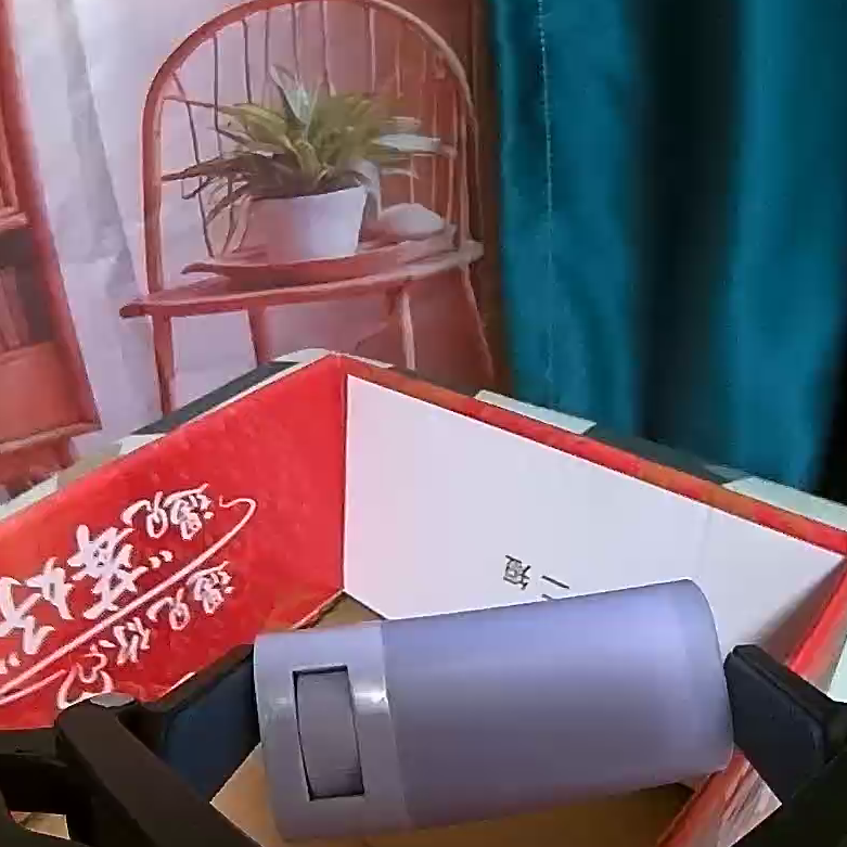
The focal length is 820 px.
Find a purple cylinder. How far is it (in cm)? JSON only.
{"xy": [448, 719], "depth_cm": 11.7}
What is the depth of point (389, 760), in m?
0.11
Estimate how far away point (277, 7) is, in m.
0.82
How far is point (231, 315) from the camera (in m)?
0.99
